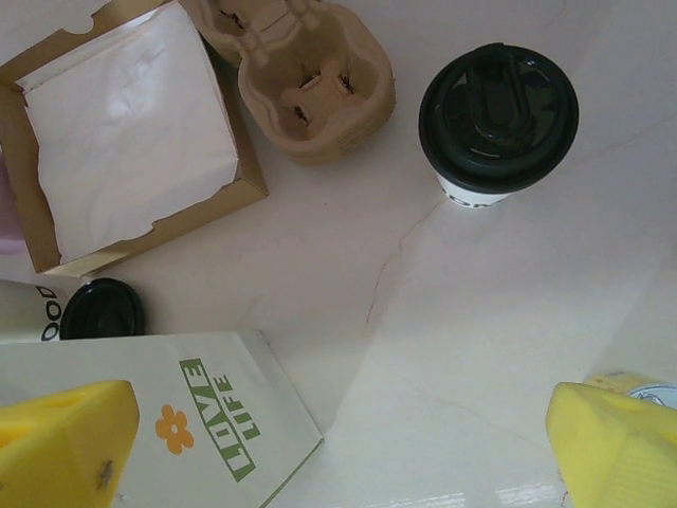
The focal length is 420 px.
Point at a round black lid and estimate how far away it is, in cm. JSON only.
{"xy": [499, 110], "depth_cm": 23.0}
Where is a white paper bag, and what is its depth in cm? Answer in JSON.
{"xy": [226, 429], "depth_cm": 24.1}
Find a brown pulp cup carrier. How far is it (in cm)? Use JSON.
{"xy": [315, 82], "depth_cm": 34.9}
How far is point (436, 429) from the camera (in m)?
0.333
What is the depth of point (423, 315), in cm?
34.5
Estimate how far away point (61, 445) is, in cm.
7.1
